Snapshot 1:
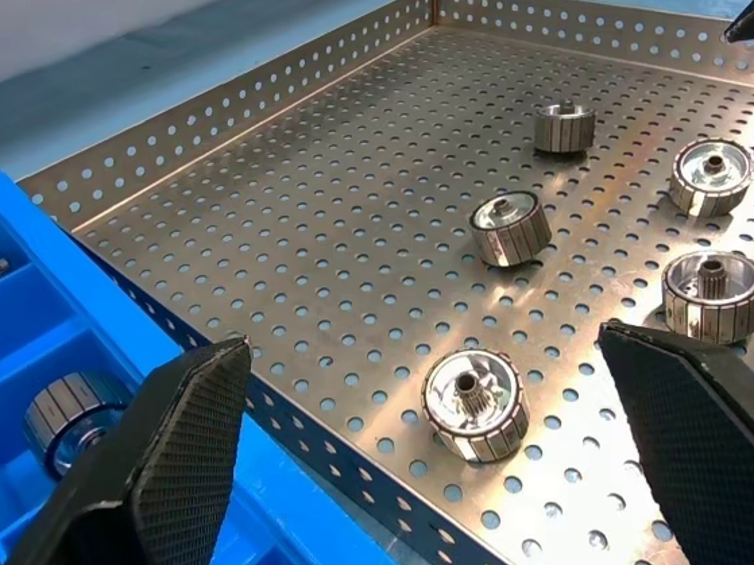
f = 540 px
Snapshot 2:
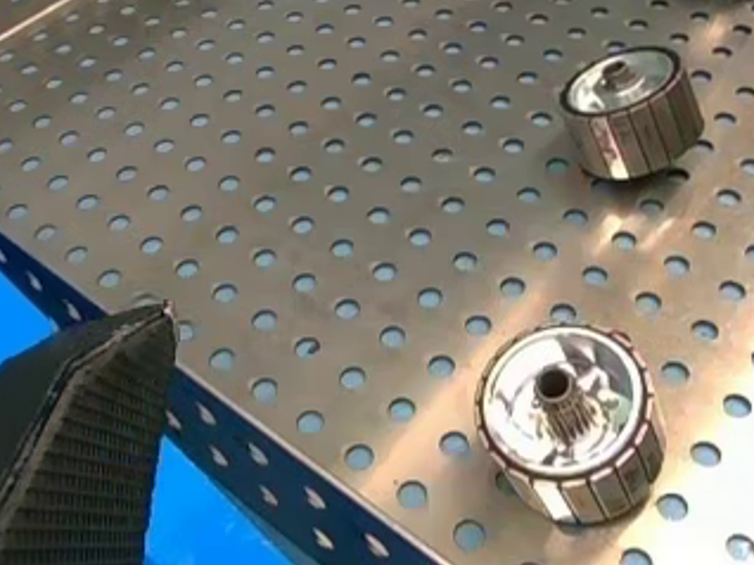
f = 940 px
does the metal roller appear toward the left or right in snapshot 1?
Right.

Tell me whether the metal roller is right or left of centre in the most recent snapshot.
Right.

